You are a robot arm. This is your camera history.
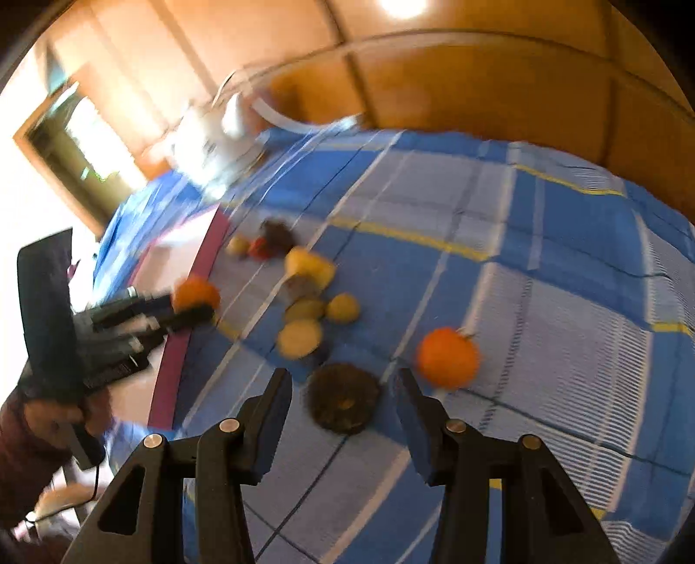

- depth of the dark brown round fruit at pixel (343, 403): 6.1 inches
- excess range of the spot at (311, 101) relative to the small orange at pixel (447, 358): 10.0 inches
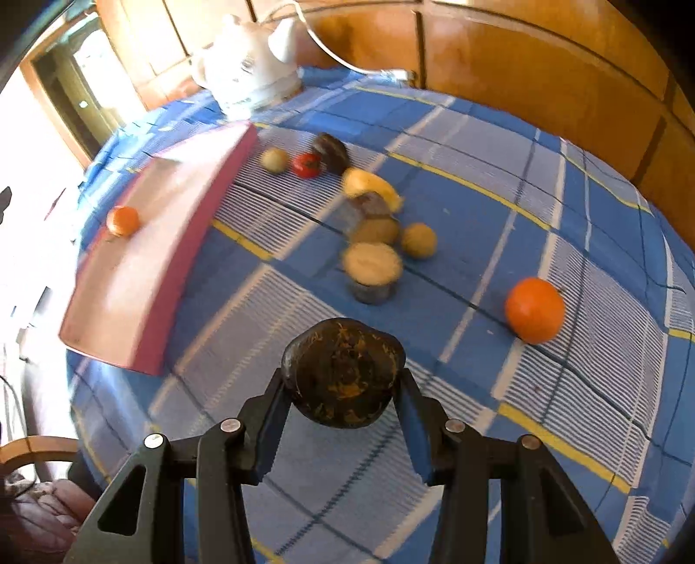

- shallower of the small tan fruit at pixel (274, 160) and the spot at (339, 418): the spot at (339, 418)
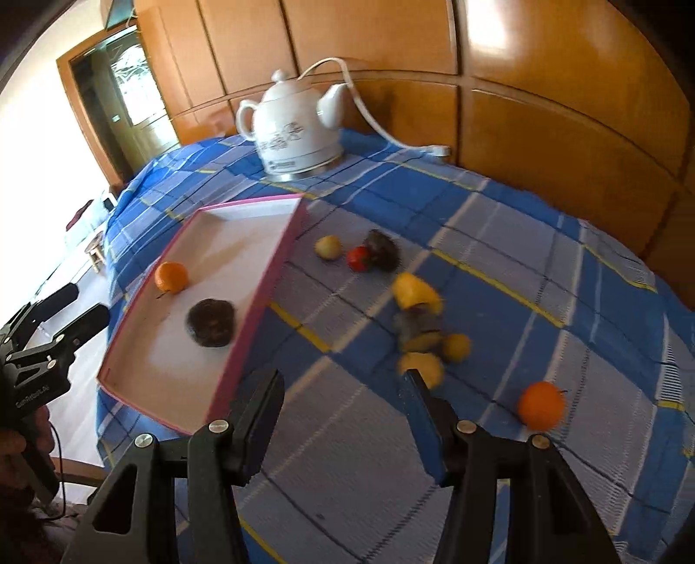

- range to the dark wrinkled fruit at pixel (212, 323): 8.8 inches
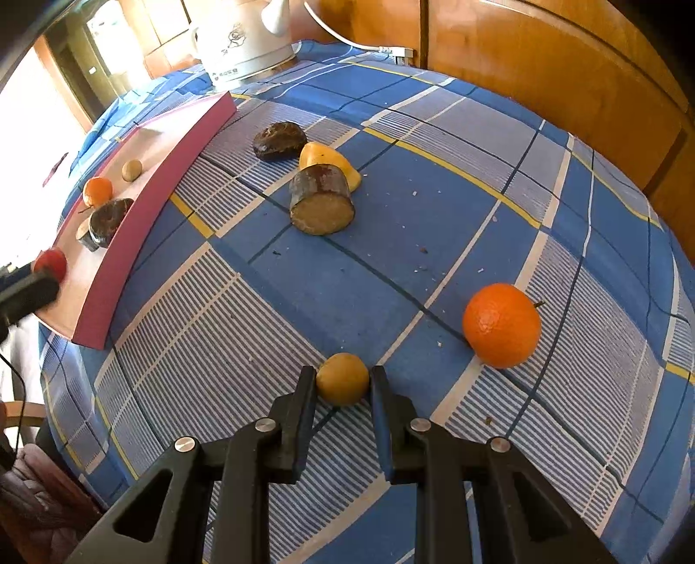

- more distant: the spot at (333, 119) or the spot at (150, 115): the spot at (150, 115)
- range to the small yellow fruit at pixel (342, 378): 4.2 inches
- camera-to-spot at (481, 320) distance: 4.1 inches
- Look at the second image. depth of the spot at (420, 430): 3.1 inches
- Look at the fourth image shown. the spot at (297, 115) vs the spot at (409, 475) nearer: the spot at (409, 475)
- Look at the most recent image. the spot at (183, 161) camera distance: 7.5 inches
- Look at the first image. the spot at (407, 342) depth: 7.4 inches
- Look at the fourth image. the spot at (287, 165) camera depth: 7.4 inches
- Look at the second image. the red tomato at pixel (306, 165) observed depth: 8.3 inches
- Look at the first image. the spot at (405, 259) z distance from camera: 8.9 inches
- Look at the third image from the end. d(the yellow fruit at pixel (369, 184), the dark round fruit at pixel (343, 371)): 5.3 inches
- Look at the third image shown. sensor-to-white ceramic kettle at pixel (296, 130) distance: 13.7 inches
